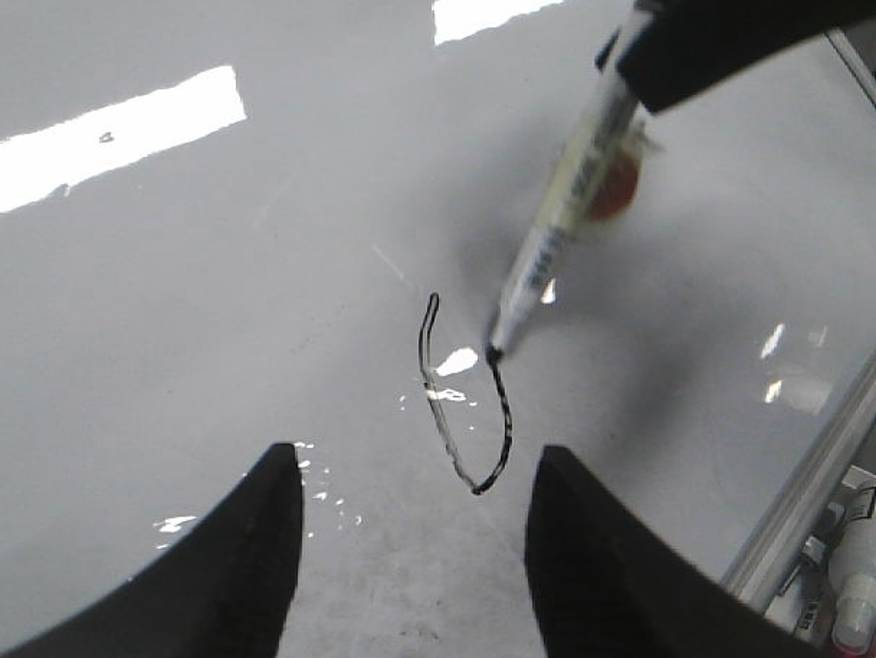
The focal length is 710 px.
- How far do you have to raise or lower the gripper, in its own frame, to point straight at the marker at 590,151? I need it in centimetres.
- Up by 3.5 centimetres.
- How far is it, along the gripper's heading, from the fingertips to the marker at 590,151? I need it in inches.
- 5.0 inches.
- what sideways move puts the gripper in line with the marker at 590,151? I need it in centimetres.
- Right by 5.7 centimetres.
